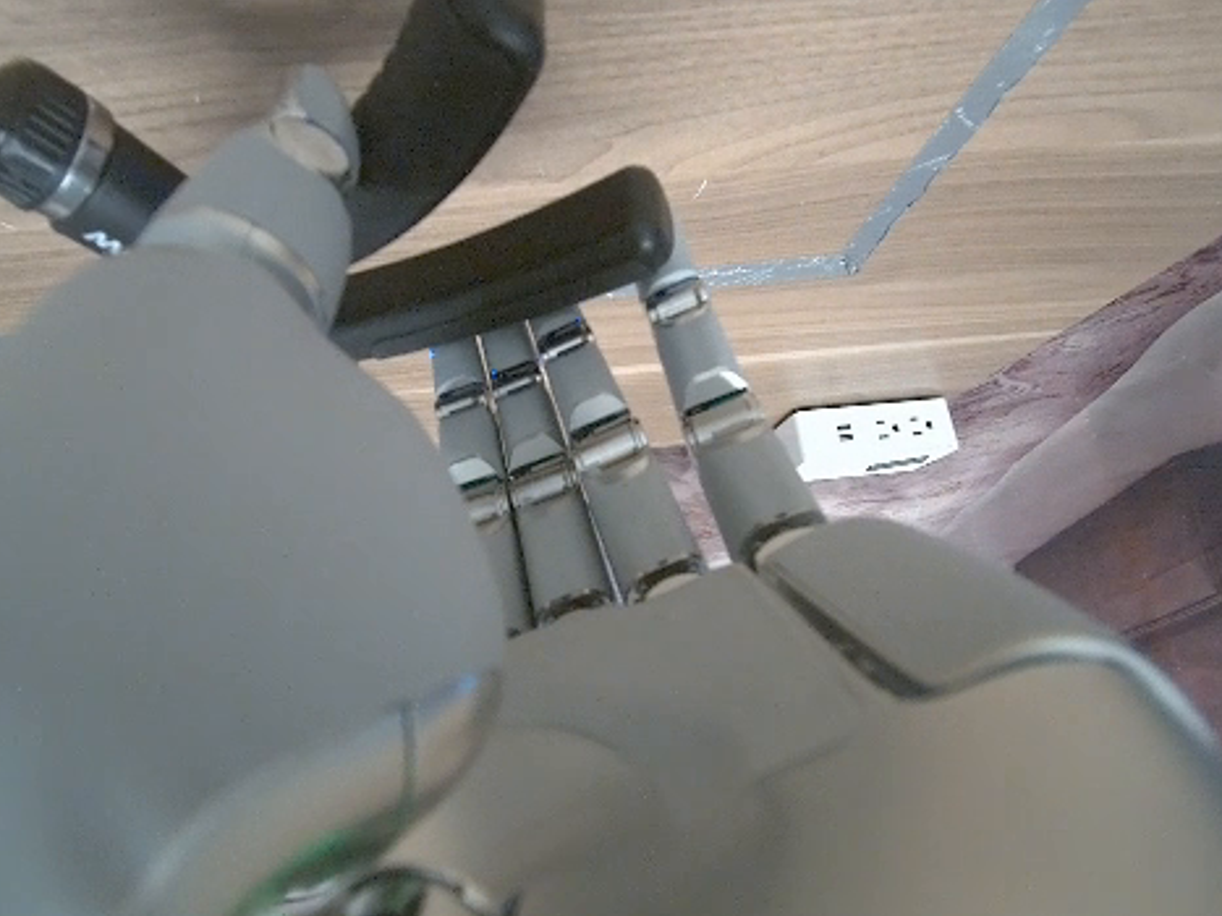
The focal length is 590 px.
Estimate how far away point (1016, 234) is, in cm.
30.1
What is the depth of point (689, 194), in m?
0.253
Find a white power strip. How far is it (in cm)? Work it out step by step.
Pixel: (896, 435)
Edge pixels: (864, 403), (870, 474)
Size in pixels = sqrt((870 - 864)^2 + (474 - 403)^2) = 71 px
Physical size ≈ 6.0 cm
Distance = focal length * physical size / size in pixels = 590 * 6.0 / 71 = 49.9 cm
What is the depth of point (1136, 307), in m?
0.474
